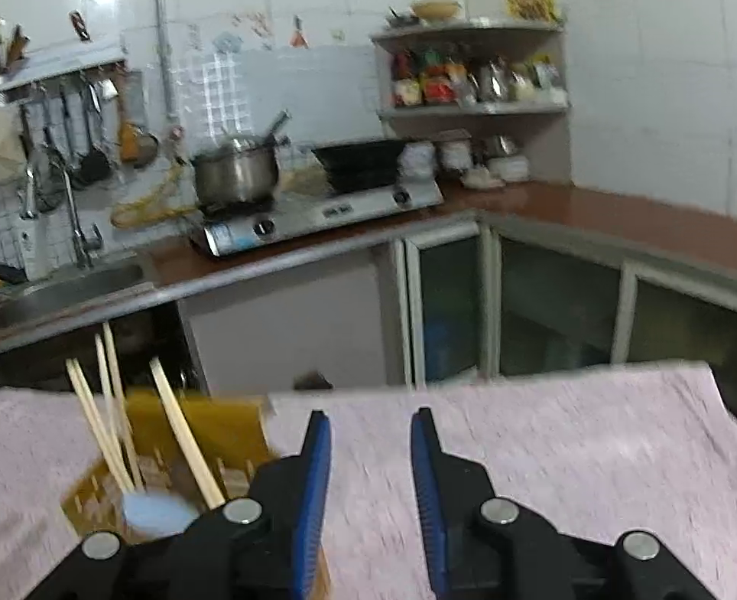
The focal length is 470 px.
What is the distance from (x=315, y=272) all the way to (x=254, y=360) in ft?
0.94

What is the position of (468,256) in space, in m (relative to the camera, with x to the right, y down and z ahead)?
(0.315, -0.137, 1.463)

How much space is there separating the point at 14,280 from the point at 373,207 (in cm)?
114.5

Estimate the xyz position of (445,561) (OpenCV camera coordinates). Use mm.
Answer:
(13, 45, 71)

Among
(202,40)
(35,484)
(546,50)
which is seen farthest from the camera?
(546,50)

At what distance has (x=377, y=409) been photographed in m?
0.54

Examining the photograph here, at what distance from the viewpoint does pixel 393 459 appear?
0.46 m

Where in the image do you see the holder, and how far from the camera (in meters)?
(214, 425), 0.280 meters

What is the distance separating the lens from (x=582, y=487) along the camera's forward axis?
38.1cm

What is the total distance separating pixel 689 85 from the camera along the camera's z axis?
1.14 meters

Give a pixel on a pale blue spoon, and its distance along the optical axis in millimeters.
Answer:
(157,513), 239 millimeters

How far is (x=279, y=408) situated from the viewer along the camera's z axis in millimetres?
552

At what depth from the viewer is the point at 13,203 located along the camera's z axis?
3.853 ft

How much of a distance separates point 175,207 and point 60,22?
786 mm

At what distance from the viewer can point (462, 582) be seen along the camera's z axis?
6.6cm

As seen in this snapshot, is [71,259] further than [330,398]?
Yes

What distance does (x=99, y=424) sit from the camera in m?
0.28

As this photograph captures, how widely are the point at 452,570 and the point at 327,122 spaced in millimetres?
1790

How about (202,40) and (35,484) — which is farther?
(202,40)
